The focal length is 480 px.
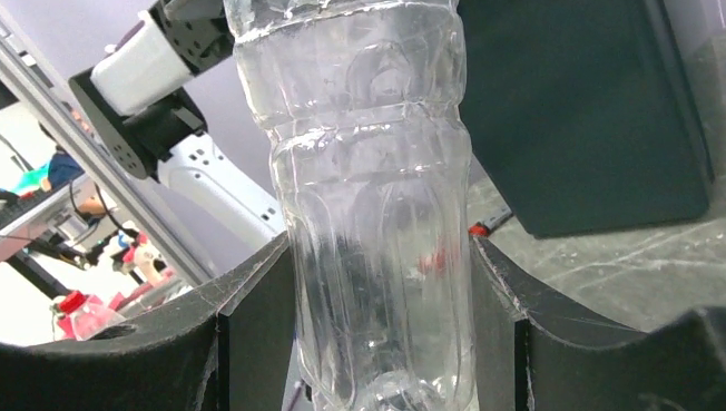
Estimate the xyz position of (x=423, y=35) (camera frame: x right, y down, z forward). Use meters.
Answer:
(0.016, -0.045, 0.126)

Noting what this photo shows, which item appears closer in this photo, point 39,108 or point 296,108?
point 296,108

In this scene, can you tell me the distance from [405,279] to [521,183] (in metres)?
0.442

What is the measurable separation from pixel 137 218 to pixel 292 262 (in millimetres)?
745

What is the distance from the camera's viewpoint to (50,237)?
110.0cm

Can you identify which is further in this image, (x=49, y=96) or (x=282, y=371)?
(x=49, y=96)

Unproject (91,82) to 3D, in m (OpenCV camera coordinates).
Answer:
(-0.271, -0.123, 0.501)

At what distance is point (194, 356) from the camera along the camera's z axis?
0.075m

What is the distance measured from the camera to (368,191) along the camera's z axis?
0.129 meters

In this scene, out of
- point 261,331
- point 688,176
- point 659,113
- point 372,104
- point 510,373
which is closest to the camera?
point 510,373

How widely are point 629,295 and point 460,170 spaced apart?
39.0 cm

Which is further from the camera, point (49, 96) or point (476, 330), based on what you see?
point (49, 96)

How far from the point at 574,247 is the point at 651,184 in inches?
4.68

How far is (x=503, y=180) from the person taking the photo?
1.804ft

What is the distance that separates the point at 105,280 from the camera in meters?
1.545

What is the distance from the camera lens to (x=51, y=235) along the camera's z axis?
1063 millimetres

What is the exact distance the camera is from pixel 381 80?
0.126m

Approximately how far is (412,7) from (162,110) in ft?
1.591

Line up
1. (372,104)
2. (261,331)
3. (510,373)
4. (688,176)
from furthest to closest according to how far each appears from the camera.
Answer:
(688,176), (372,104), (261,331), (510,373)

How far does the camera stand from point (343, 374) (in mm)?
139

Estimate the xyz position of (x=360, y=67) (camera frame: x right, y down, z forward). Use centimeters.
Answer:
(-0.1, -3.6, 12.5)

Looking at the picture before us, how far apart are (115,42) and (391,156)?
2.648ft

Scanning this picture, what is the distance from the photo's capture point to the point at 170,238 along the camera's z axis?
0.825 meters
